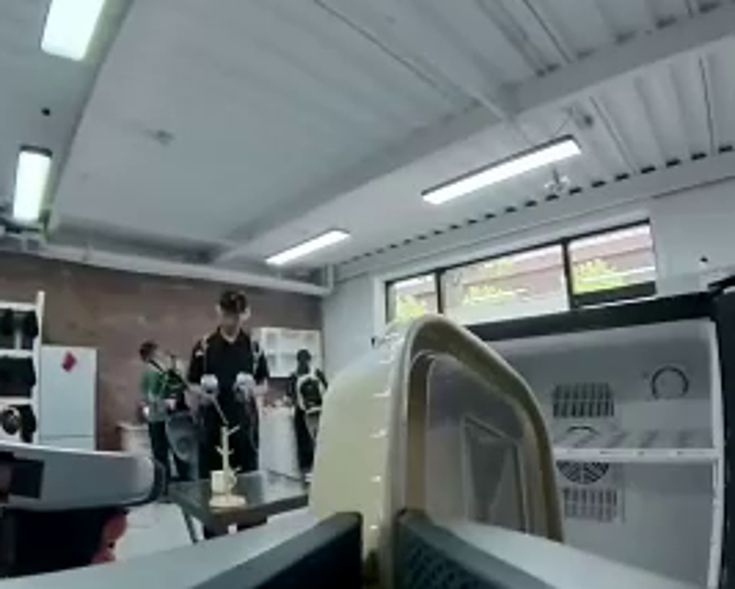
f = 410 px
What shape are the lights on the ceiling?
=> They are long, narrow rectangles.
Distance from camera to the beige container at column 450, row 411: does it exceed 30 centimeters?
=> No.
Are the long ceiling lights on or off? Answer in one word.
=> On
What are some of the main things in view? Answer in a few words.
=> People, a table, a mug, ceiling lights, windows
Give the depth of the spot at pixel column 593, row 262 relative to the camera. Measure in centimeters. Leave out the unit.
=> 386
